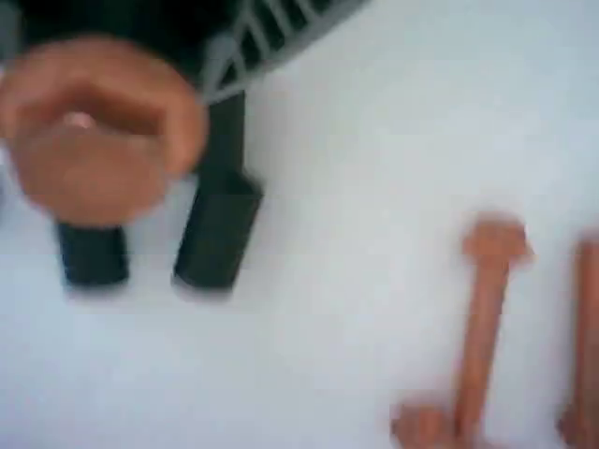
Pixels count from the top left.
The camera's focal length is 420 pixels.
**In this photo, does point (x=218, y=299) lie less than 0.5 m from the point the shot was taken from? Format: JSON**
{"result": true}

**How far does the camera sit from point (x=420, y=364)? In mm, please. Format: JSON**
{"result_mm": 241}

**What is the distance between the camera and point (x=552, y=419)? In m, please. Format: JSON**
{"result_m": 0.227}

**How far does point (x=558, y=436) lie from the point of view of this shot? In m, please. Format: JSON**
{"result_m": 0.223}

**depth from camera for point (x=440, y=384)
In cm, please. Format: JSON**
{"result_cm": 23.6}

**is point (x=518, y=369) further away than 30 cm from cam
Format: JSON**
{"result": false}

